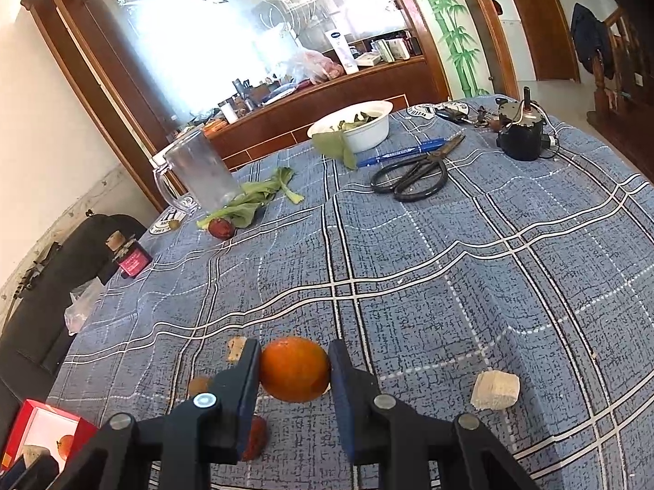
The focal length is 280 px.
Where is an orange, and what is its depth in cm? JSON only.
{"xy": [294, 365], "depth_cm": 10.7}
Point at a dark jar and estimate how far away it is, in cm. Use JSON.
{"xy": [131, 255], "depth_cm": 45.6}
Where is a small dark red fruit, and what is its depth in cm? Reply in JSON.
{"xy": [220, 228], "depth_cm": 38.6}
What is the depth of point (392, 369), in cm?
16.0
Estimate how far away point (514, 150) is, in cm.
22.5
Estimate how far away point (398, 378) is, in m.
0.154
